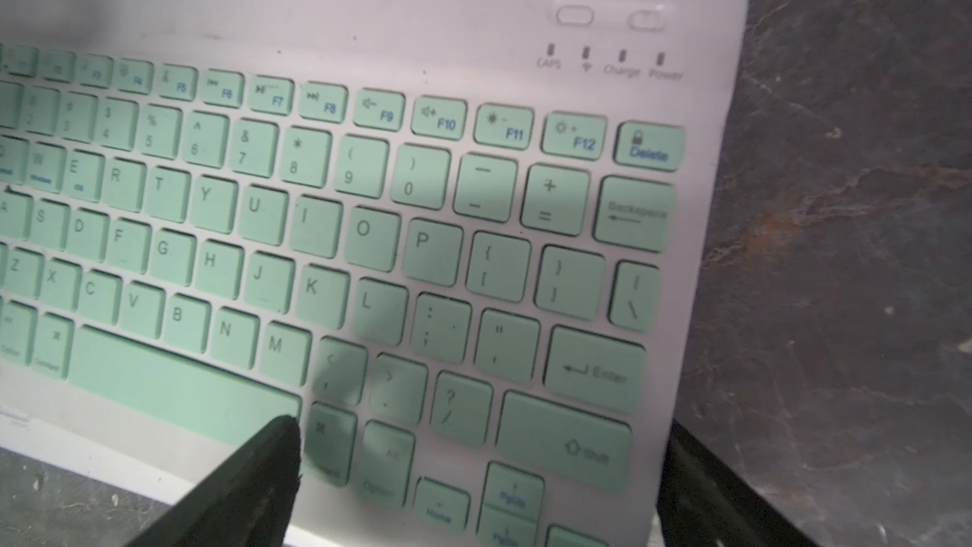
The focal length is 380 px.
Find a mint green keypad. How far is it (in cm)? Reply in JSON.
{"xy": [420, 173], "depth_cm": 9.8}
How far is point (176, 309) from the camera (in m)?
0.114
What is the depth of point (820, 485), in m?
0.102
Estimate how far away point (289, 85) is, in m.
0.108
